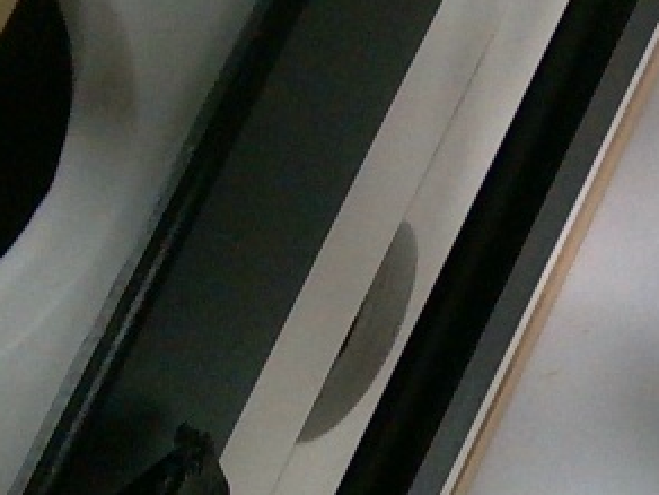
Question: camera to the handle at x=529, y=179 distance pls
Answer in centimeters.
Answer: 9.8cm

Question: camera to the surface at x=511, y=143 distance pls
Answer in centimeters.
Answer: 9.9cm

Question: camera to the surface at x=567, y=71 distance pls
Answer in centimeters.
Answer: 9.8cm

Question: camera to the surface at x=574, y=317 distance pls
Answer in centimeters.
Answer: 25.3cm

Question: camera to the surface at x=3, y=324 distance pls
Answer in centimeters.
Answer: 8.7cm

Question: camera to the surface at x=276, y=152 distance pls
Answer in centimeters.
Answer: 9.4cm

